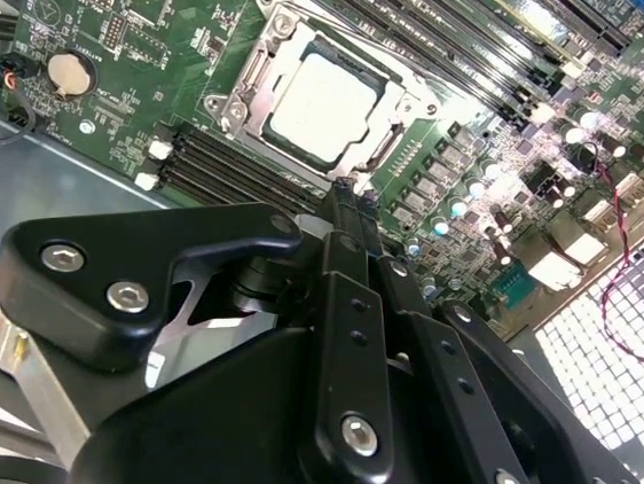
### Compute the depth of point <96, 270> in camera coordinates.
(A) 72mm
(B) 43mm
(A) 72mm

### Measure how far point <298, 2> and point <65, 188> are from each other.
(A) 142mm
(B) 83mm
(A) 142mm

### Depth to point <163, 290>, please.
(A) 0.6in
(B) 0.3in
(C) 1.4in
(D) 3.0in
(D) 3.0in

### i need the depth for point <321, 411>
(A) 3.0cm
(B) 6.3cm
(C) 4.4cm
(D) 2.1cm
(B) 6.3cm

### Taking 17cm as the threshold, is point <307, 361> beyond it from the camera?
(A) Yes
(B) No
(B) No

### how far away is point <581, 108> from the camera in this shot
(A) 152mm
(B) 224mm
(B) 224mm

